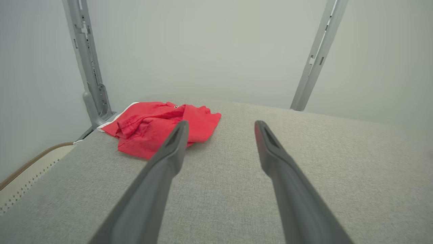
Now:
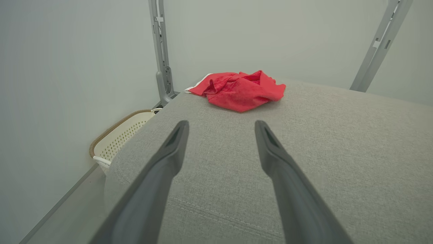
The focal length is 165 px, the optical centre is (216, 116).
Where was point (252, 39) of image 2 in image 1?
[194, 56]
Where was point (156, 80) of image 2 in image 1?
[83, 102]
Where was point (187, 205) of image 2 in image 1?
out of view
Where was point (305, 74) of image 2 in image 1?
[250, 90]
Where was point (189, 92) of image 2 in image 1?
[103, 131]
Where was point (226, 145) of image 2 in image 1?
hidden
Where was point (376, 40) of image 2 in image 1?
[311, 57]
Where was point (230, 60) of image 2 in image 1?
[173, 76]
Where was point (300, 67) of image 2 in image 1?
[245, 83]
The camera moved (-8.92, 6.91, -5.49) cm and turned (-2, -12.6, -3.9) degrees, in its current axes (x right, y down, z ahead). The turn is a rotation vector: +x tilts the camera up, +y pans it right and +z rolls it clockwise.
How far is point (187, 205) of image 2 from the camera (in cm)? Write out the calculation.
In image 1: out of view, so can't triangulate
Depth by eye ~ 21.8 cm
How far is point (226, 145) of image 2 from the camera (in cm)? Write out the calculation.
In image 1: hidden, so can't triangulate
Depth by eye ~ 27.5 cm
